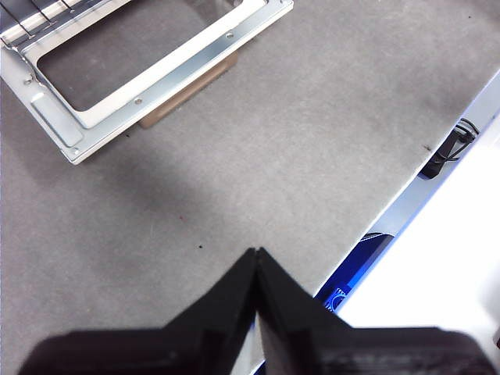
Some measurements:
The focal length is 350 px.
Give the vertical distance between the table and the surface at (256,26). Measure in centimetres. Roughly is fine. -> 5 cm.
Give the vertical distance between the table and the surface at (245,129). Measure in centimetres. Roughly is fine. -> 0 cm.
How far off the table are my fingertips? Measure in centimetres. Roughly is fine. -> 23 cm.
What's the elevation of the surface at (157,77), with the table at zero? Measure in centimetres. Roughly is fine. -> 5 cm.
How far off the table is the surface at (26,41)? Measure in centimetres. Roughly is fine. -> 4 cm.
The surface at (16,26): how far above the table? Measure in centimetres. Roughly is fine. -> 6 cm.
